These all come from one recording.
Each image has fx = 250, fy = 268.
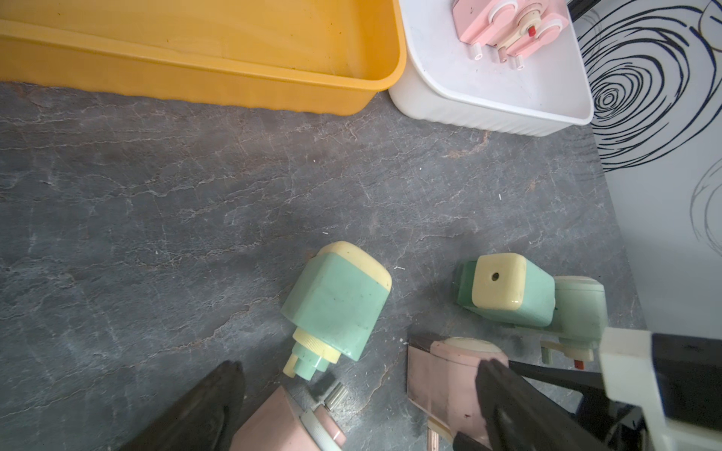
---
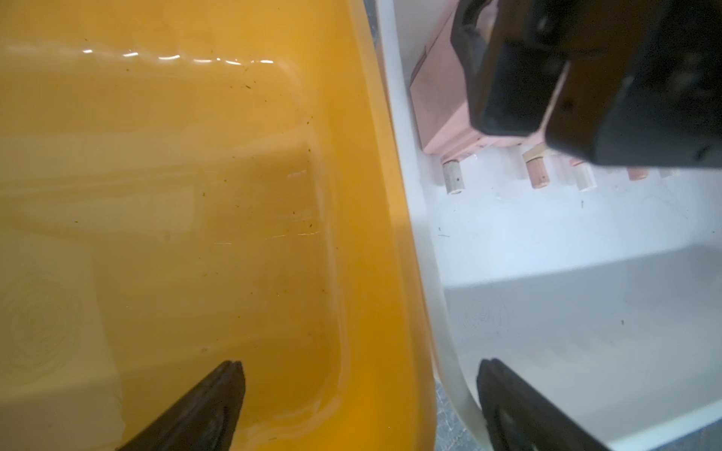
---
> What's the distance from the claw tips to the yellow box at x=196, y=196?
12.6 cm
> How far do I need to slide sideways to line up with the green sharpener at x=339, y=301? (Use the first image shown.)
1.2 cm to the left
